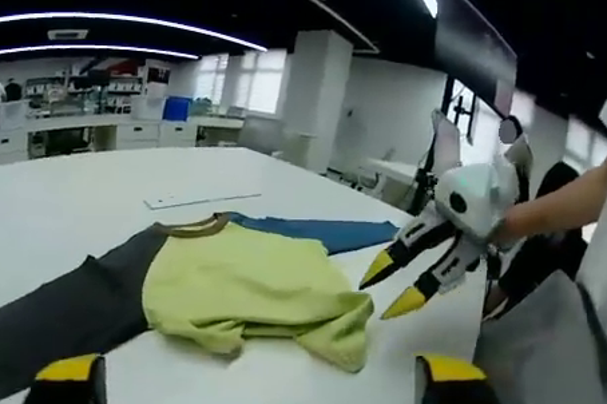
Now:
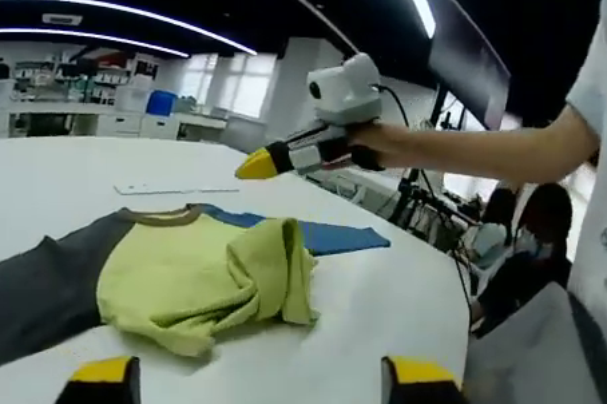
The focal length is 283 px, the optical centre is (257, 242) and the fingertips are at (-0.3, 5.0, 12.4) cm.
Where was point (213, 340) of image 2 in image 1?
[247, 338]
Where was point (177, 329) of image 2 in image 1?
[213, 330]
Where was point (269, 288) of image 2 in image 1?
[297, 288]
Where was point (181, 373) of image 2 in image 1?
[219, 368]
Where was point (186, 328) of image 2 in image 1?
[222, 328]
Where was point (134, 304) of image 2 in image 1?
[176, 310]
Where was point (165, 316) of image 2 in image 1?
[203, 318]
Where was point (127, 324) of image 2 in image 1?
[171, 328]
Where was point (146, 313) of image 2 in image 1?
[186, 317]
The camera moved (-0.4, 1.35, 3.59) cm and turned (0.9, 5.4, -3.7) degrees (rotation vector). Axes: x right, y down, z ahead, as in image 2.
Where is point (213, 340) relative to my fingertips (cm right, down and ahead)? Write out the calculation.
Same point in image 1: (247, 338)
Lens distortion: small
With the camera's turn undone = (247, 338) rotated by (-0.9, -5.4, 3.7) degrees = (214, 342)
Disparity in y = 342 - 340 = 2 px, too small to triangulate
Depth ≈ 21.9 cm
Right of the camera ≈ -3.6 cm
Down from the camera ≈ 7.9 cm
Offset = (right, down, depth) - fingertips = (-3.6, 7.9, 21.9) - (-0.3, 5.0, 12.4) = (-3.3, 2.9, 9.5) cm
Between the fingers? no
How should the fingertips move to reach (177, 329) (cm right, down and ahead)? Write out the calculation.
Same point in image 1: (213, 330)
Lens distortion: small
With the camera's turn undone = (213, 330) rotated by (-0.9, -5.4, 3.7) degrees = (179, 333)
Disparity in y = 333 - 329 = 4 px, too small to triangulate
Depth ≈ 21.6 cm
Right of the camera ≈ -6.5 cm
Down from the camera ≈ 7.1 cm
Offset = (right, down, depth) - fingertips = (-6.5, 7.1, 21.6) - (-0.3, 5.0, 12.4) = (-6.2, 2.1, 9.2) cm
Between the fingers? no
